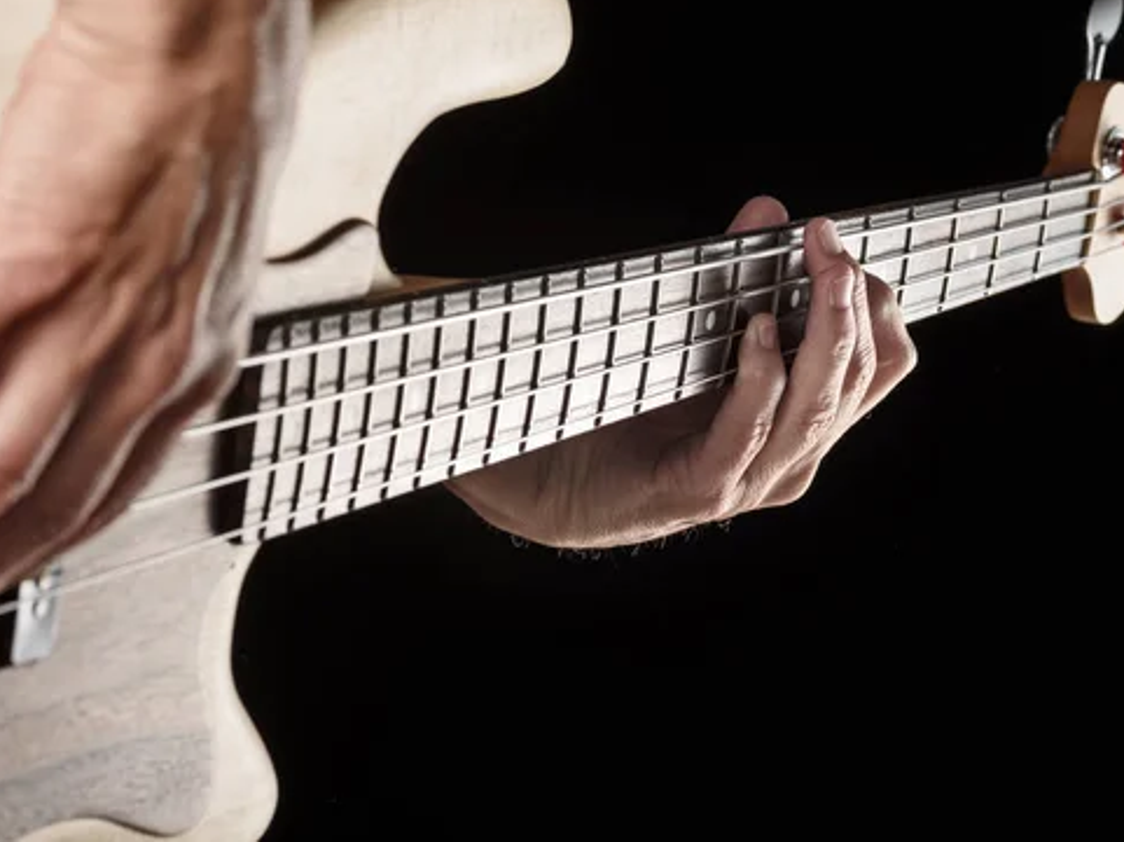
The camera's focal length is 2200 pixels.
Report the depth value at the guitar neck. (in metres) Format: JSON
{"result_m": 1.050}
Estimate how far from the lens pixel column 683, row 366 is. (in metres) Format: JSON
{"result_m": 1.115}
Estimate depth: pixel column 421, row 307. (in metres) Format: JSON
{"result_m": 0.954}
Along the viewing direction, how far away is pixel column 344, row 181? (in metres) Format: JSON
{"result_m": 0.951}
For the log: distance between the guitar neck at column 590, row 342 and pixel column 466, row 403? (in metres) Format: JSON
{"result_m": 0.081}
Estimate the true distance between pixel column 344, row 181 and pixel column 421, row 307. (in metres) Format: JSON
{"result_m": 0.064}
